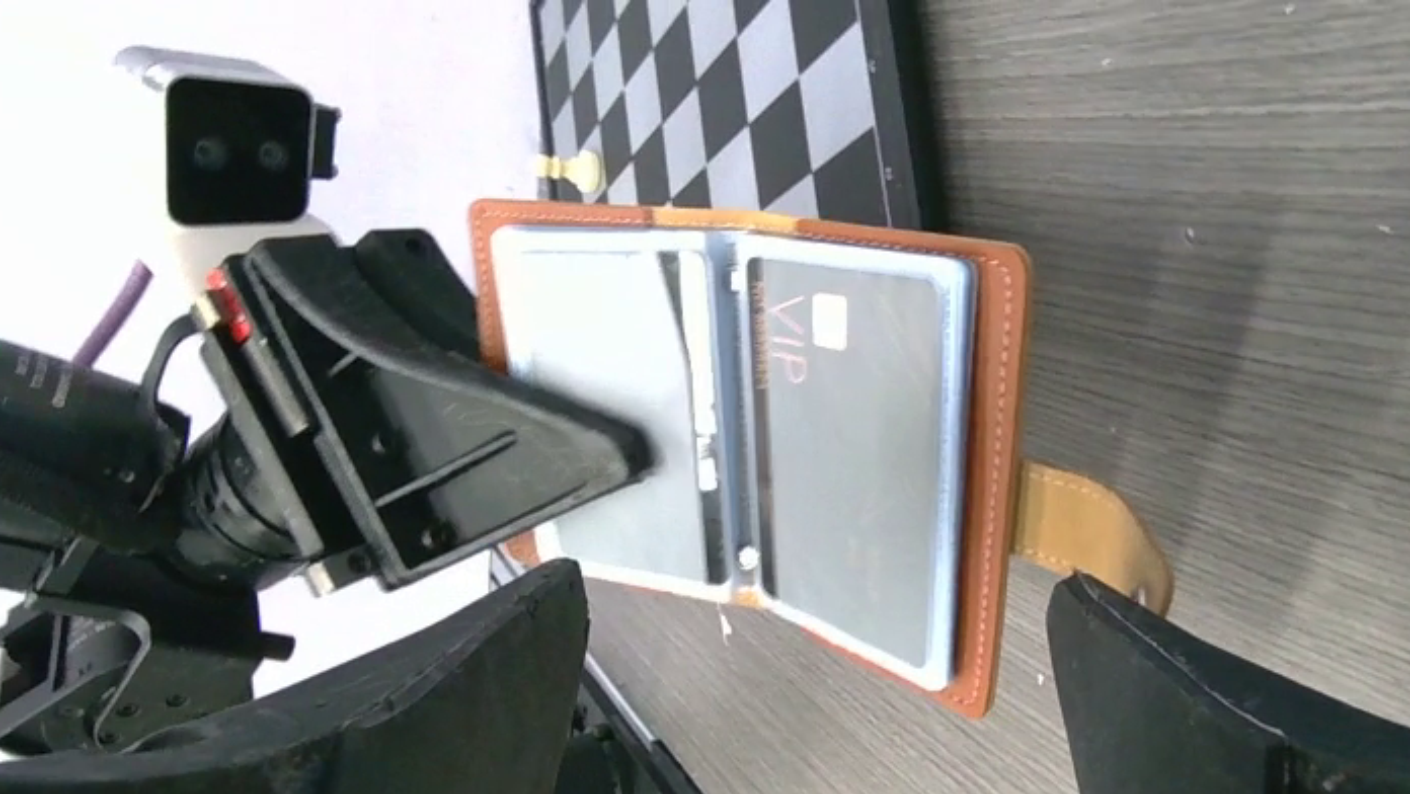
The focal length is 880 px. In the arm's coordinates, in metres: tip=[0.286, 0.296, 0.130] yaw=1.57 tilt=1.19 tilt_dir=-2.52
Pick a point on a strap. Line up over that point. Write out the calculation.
Strap: pixel (1076, 525)
Spot straight below the gripper: (1207, 552)
Gap right in the image: about 0.009 m, ignoring height (the point only appears left of the landing spot because of the viewpoint)
Gap up in the image: about 0.009 m
Image right, in the arm's axes = (cos(yaw), sin(yaw)) = (cos(1.57), sin(1.57)) = (0.001, 1.000)
Image up, in the arm's axes = (-sin(yaw), cos(yaw)) = (-1.000, 0.001)
Move = gap right * image right + gap up * image up = 0.009 * (0.001, 1.000) + 0.009 * (-1.000, 0.001) = (-0.009, 0.009) m
Target = tip + move = (0.286, 0.296) + (-0.009, 0.009) = (0.277, 0.305) m
Length of the move = sqrt((-0.009)^2 + 0.009^2) = 0.013 m
Lined up before the move (within 0.02 m)? 0.013 < 0.02, so yes
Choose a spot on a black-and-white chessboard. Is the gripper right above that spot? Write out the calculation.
Black-and-white chessboard: pixel (748, 102)
Spot straight below the gripper: (1207, 552)
Gap right in the image: about -0.173 m
Gap up in the image: about 0.160 m
Image right, in the arm's axes = (cos(yaw), sin(yaw)) = (cos(1.57), sin(1.57)) = (0.001, 1.000)
Image up, in the arm's axes = (-sin(yaw), cos(yaw)) = (-1.000, 0.001)
Move = gap right * image right + gap up * image up = -0.173 * (0.001, 1.000) + 0.160 * (-1.000, 0.001) = (-0.160, -0.173) m
Target = tip + move = (0.286, 0.296) + (-0.160, -0.173) = (0.126, 0.123) m
Length of the move = sqrt((-0.160)^2 + (-0.173)^2) = 0.236 m
Lined up (within 0.02 m)? 0.236 >= 0.02, so no
